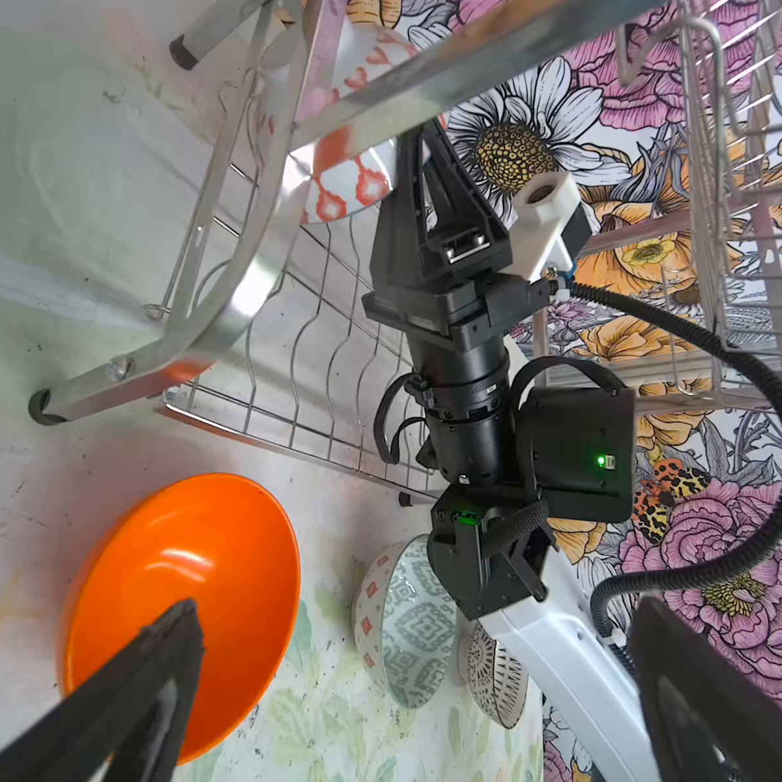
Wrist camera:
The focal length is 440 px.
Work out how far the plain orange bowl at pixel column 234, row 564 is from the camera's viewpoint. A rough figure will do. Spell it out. two hundred forty-nine millimetres
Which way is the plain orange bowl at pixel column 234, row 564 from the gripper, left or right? left
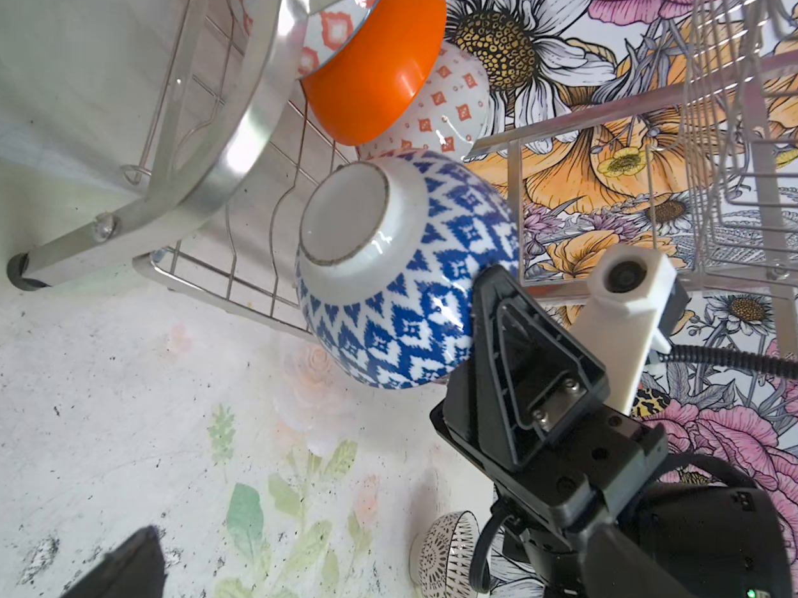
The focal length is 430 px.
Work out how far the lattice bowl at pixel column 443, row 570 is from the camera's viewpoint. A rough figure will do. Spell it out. four hundred forty-one millimetres
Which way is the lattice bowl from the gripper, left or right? right
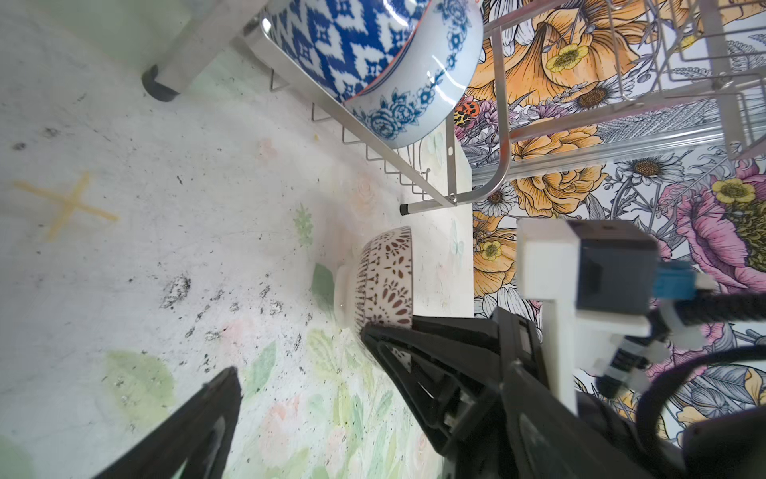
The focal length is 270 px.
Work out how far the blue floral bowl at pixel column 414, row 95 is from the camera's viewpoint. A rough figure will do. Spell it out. one hundred seventy-five millimetres
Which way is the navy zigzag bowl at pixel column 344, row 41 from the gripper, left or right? left
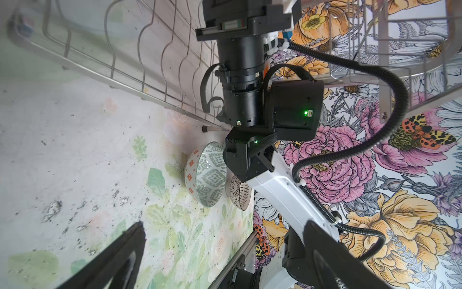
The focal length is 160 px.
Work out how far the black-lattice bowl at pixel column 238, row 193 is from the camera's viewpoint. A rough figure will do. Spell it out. four hundred fifty millimetres
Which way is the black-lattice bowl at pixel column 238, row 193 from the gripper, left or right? right
